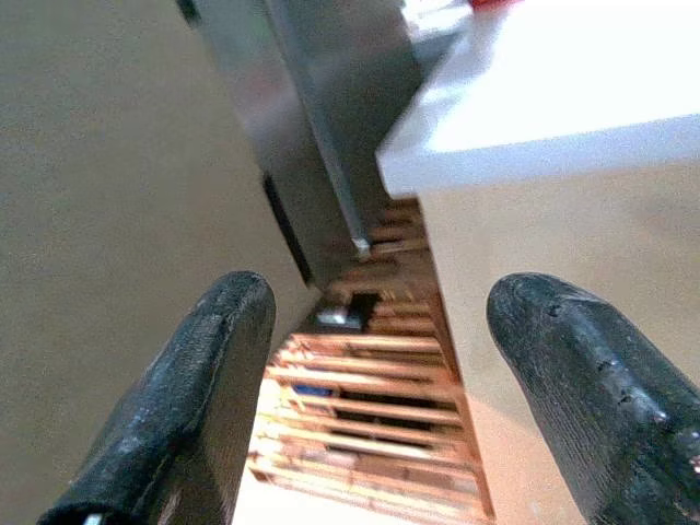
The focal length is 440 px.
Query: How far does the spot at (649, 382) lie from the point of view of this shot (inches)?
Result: About 2.3 inches
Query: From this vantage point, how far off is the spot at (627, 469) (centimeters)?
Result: About 6.0 centimeters
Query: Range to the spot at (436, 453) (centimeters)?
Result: About 78.0 centimeters
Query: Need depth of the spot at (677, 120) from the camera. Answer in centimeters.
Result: About 25.8 centimeters
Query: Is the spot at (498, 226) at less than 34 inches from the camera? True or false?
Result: True
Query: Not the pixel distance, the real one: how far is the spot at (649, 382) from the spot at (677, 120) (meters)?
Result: About 0.268 meters
